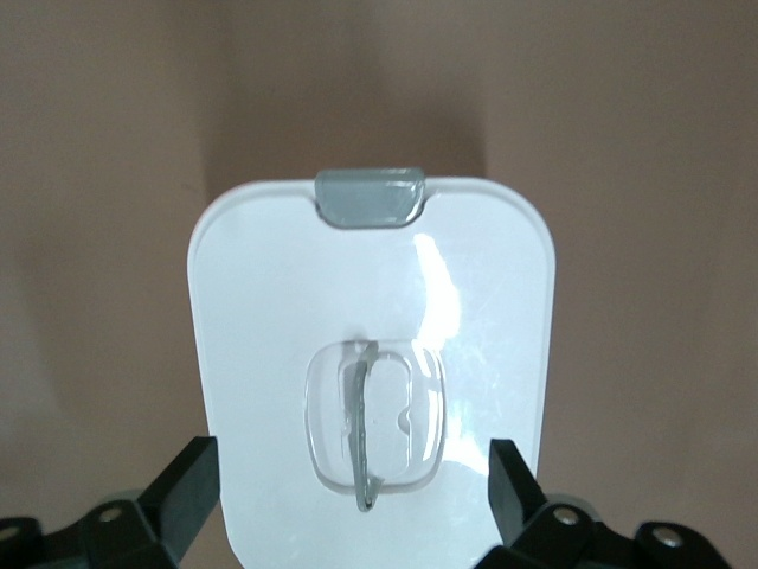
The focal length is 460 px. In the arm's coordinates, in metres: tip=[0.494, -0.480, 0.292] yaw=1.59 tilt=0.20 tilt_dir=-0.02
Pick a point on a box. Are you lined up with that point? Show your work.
Box: at (374, 357)
Going straight down, the gripper lands at: (368, 323)
Offset right in the picture ≈ 0.004 m
Offset up in the picture ≈ -0.025 m
Picture right, in the arm's axes = (cos(yaw), sin(yaw)) = (cos(1.59), sin(1.59)) = (-0.019, 1.000)
Picture up, in the arm's axes = (-sin(yaw), cos(yaw)) = (-1.000, -0.019)
Move = offset right × picture right + offset up × picture up = 0.004 × (-0.019, 1.000) + (-0.025) × (-1.000, -0.019) = (0.025, 0.004) m
Goal = tip + move = (0.494, -0.480) + (0.025, 0.004) = (0.519, -0.476) m
Distance to move = √(0.025² + 0.004²) = 0.025 m
Lined up (within 0.02 m)? 0.025 ≥ 0.02, so no
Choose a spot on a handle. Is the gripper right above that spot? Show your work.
Handle: at (359, 421)
Going straight down, the gripper lands at: (368, 323)
Offset right in the picture ≈ -0.007 m
Offset up in the picture ≈ -0.067 m
Picture right, in the arm's axes = (cos(yaw), sin(yaw)) = (cos(1.59), sin(1.59)) = (-0.019, 1.000)
Picture up, in the arm's axes = (-sin(yaw), cos(yaw)) = (-1.000, -0.019)
Move = offset right × picture right + offset up × picture up = -0.007 × (-0.019, 1.000) + (-0.067) × (-1.000, -0.019) = (0.067, -0.006) m
Goal = tip + move = (0.494, -0.480) + (0.067, -0.006) = (0.561, -0.486) m
Distance to move = √(0.067² + (-0.006)²) = 0.067 m
Lined up (within 0.02 m)? 0.067 ≥ 0.02, so no
